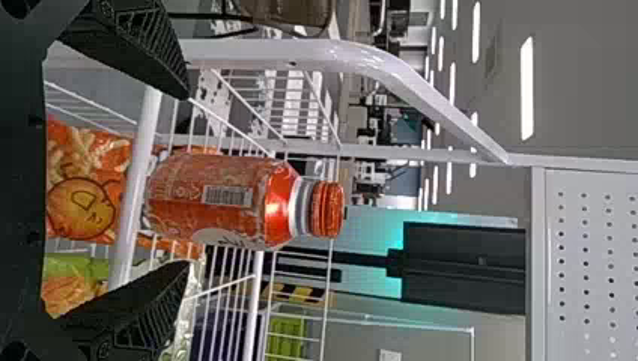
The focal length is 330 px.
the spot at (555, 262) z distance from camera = 38 cm
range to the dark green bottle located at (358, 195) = dark green bottle not found
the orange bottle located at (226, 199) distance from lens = 20 cm
